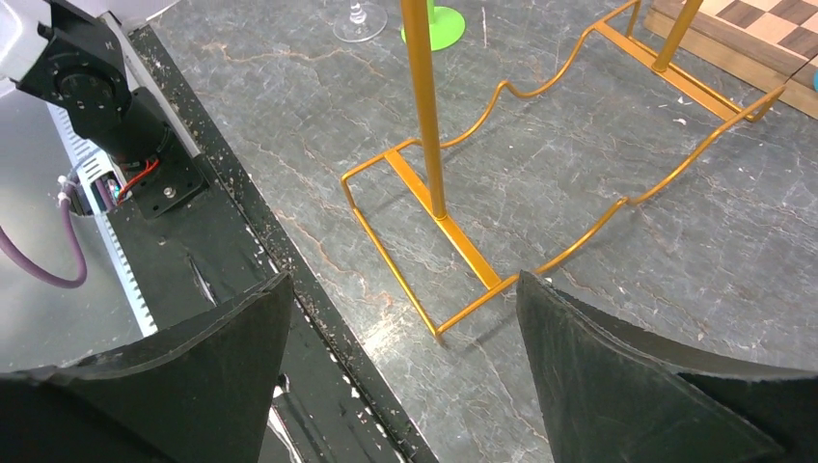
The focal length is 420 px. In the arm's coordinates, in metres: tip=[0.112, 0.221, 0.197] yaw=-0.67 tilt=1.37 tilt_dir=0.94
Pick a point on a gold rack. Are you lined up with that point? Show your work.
Gold rack: pixel (654, 60)
Where the gripper would land if lowered vertically: (447, 369)
Error right in the image ≈ 0.193 m
Error up in the image ≈ 0.243 m
Image right, in the arm's axes = (cos(yaw), sin(yaw)) = (cos(-0.67), sin(-0.67)) = (0.784, -0.621)
Image up, in the arm's axes = (-sin(yaw), cos(yaw)) = (0.621, 0.784)
Move = error right * image right + error up * image up = 0.193 * (0.784, -0.621) + 0.243 * (0.621, 0.784) = (0.302, 0.071) m
New position = tip + move = (0.112, 0.221) + (0.302, 0.071) = (0.414, 0.292) m
Length of the move = sqrt(0.302^2 + 0.071^2) = 0.310 m
Lined up (within 0.02 m)? 0.310 >= 0.02, so no
